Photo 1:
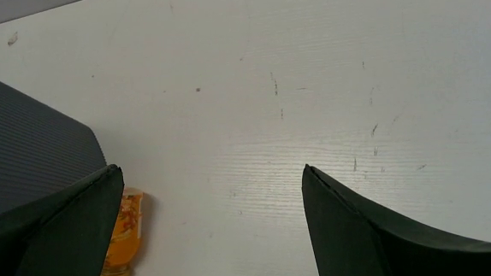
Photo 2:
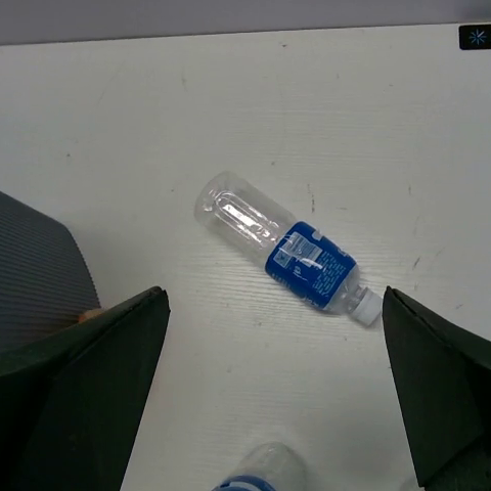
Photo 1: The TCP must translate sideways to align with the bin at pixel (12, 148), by 213 mm to the left.
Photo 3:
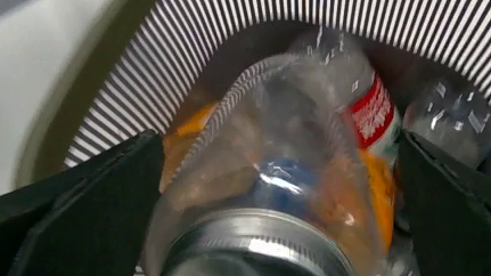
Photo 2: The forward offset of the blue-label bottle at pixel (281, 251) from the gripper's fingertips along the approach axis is 157 mm.
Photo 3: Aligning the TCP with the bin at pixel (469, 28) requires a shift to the right.
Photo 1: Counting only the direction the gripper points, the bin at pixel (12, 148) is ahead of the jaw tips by 121 mm.
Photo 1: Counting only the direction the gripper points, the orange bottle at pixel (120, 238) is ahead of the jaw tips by 72 mm.
